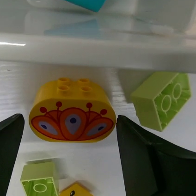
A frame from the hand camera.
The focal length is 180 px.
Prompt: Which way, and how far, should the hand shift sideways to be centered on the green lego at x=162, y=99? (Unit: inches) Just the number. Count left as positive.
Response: -2.7

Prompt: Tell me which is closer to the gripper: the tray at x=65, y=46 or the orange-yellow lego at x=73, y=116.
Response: orange-yellow lego

